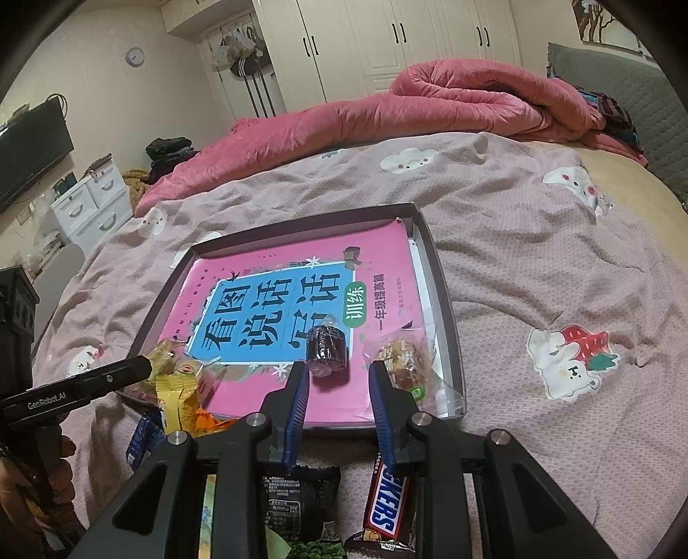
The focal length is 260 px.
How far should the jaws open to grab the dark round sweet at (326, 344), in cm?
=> 2.9 cm.
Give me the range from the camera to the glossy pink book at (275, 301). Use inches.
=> 9.8 in.
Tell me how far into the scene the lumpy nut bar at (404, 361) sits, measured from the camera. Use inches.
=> 5.4 in.
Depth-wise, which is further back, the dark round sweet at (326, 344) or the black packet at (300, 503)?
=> The dark round sweet.
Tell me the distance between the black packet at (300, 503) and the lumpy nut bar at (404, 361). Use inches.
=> 3.9 in.
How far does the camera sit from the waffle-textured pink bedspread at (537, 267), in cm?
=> 19.4 cm.
